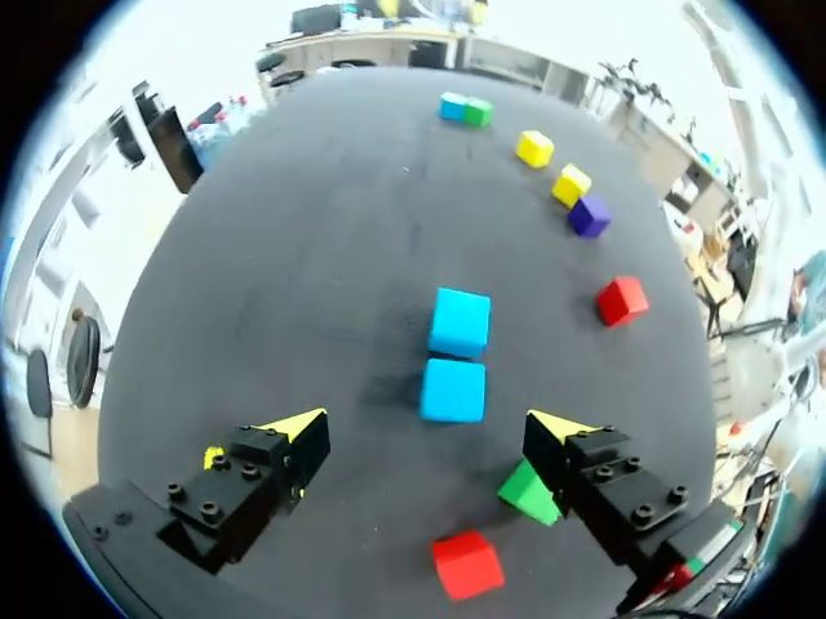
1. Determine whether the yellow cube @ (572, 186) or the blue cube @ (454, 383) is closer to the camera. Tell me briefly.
The blue cube is closest.
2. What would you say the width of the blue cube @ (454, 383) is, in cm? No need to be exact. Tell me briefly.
Approximately 3 cm.
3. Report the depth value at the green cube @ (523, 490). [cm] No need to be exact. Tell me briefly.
I'd estimate 11 cm.
